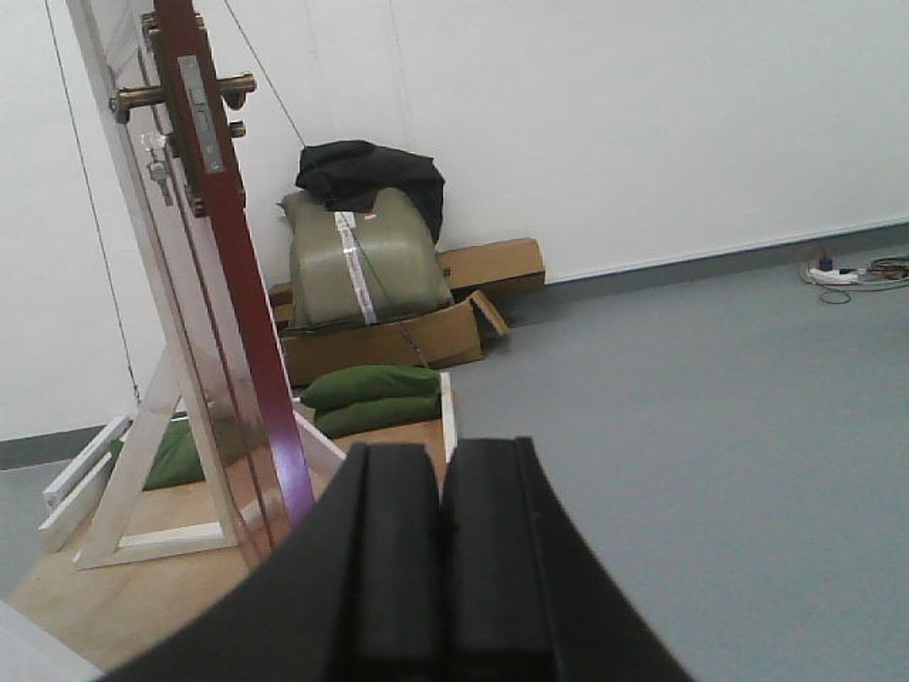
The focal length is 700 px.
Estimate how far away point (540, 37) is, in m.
2.86
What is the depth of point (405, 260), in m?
2.63
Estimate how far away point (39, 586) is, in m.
1.72
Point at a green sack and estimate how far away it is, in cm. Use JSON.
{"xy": [367, 382], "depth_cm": 225.0}
